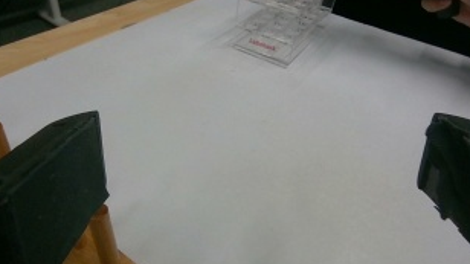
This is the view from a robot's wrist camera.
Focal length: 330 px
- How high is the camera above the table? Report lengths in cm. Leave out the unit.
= 21.2
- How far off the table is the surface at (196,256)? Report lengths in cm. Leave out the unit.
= 0.0
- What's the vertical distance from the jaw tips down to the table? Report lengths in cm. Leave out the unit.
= 13.5
